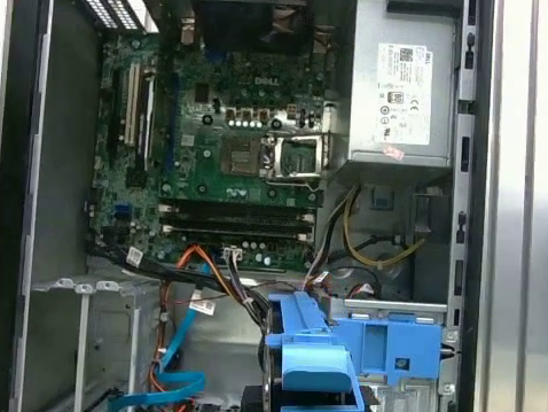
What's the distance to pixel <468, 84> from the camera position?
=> 345 millimetres
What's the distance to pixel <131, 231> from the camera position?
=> 477 millimetres
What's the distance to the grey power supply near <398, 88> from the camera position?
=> 355 millimetres
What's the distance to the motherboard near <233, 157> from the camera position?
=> 493 millimetres
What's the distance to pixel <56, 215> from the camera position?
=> 394 millimetres
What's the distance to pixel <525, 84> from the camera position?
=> 518 millimetres
